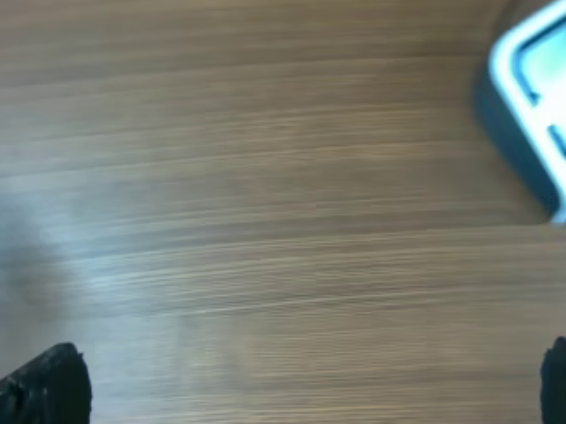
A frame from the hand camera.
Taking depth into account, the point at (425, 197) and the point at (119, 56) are 26.1 cm apart.
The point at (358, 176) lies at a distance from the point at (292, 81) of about 9.0 cm.
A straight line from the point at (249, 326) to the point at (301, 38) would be 22.1 cm long.
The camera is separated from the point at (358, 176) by 40.4 cm.
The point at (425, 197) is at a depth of 39.6 cm.
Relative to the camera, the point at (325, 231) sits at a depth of 39.7 cm.
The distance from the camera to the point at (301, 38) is 43.2 cm.
